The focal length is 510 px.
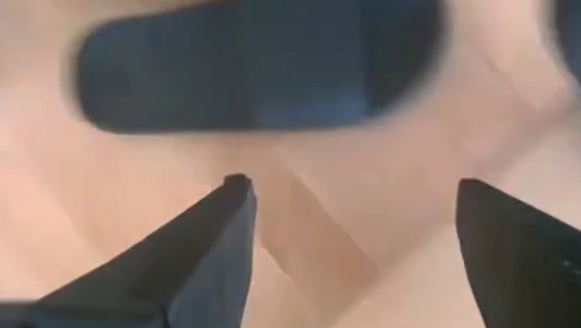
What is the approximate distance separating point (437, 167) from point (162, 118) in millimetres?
181

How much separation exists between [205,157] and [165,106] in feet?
0.147

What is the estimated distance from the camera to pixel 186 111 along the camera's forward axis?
33.1 cm

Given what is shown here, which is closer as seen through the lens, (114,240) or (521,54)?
(521,54)

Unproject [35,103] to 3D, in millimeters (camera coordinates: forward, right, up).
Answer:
(372, -182, 44)

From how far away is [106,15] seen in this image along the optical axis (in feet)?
1.181

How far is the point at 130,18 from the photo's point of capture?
0.330 meters

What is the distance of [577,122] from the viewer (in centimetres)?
31.5

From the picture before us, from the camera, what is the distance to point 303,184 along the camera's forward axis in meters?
0.344

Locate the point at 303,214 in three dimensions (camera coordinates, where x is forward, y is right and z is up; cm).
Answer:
(34.5, 0.9, -3.3)

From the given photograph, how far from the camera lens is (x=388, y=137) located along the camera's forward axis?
0.334 metres

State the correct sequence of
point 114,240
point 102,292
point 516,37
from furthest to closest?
1. point 114,240
2. point 516,37
3. point 102,292

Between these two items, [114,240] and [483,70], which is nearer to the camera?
[483,70]

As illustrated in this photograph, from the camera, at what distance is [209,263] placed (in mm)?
76

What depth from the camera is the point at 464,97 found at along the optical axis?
0.325 m

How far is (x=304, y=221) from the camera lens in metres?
0.345

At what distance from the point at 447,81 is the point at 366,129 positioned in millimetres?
60

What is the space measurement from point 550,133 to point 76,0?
13.15 inches

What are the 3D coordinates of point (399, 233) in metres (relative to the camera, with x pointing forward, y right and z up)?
(0.336, 0.071, -0.045)

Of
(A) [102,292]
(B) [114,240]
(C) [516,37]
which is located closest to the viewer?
(A) [102,292]

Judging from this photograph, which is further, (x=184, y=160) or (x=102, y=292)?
(x=184, y=160)

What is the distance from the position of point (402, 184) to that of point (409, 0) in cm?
11.6

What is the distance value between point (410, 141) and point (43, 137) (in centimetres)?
25.8
